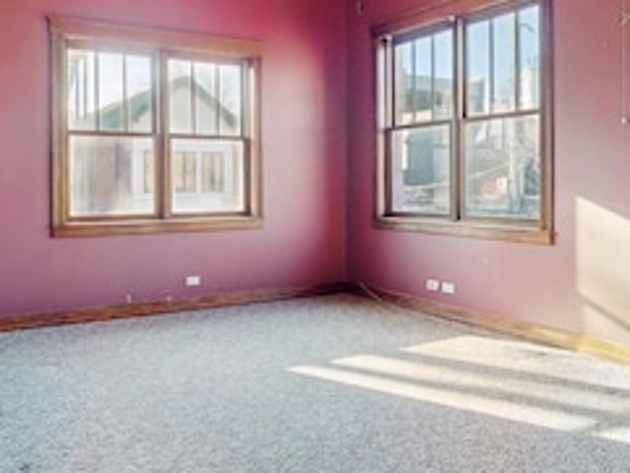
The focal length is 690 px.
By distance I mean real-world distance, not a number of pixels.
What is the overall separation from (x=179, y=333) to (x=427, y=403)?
88.7 inches

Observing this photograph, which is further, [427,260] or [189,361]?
[427,260]

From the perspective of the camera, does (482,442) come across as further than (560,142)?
No

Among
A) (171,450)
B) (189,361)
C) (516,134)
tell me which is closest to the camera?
(171,450)

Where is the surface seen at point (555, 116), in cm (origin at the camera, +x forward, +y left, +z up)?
(498, -170, 87)

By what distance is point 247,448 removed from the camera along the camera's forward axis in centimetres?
310

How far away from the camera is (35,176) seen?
536 cm

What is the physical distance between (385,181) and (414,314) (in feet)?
4.47

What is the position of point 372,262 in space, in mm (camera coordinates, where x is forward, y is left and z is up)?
(6836, -543, -234)

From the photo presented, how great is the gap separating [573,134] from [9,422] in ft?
13.0

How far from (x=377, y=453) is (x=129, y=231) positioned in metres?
3.48

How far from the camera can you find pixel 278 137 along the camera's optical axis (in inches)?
261

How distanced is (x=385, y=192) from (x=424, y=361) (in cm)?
247

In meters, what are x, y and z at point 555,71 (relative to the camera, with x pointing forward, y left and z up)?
(4.95, -1.70, 1.19)

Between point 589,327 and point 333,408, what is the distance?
7.05 ft

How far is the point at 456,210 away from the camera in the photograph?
5.99m

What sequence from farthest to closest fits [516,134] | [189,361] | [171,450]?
[516,134] > [189,361] > [171,450]

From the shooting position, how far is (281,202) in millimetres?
6684

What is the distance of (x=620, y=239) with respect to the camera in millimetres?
4636

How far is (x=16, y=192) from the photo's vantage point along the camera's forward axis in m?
5.29

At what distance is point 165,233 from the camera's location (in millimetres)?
6052

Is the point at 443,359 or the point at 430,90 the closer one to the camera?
the point at 443,359

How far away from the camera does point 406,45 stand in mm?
6432
